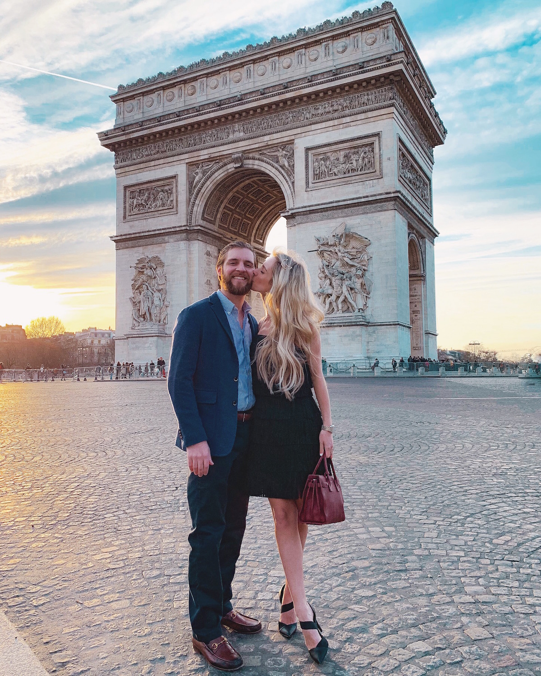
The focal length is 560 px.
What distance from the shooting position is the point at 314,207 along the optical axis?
75.2 ft

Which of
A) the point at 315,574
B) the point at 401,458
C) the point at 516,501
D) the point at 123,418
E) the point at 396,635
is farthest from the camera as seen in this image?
the point at 123,418

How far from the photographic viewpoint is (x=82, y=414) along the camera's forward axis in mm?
9703

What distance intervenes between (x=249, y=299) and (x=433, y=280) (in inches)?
374

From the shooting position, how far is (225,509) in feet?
7.52

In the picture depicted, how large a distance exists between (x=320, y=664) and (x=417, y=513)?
1.70 metres

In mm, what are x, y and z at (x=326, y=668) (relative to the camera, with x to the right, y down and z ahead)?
(188, 1113, 1891)

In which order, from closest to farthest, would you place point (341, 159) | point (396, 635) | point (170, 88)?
point (396, 635) < point (341, 159) < point (170, 88)

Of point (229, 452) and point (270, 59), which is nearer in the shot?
point (229, 452)

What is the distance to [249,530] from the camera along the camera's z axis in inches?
130

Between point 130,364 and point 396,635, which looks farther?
point 130,364

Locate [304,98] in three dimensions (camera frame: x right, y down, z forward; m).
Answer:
(1.43, -9.91, 23.20)

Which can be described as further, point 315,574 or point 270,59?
point 270,59

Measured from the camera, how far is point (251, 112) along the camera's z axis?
24.5 meters

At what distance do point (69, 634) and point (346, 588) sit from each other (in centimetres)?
114

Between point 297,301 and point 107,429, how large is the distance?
233 inches

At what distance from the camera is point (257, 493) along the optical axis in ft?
7.27

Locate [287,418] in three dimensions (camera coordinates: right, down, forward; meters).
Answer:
(0.07, 0.32, 2.22)

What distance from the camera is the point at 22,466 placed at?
5043mm

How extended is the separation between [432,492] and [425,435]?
2595 millimetres

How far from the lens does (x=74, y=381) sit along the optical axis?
102ft

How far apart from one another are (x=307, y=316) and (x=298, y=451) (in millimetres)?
541

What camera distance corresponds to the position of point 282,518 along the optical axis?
2240 mm
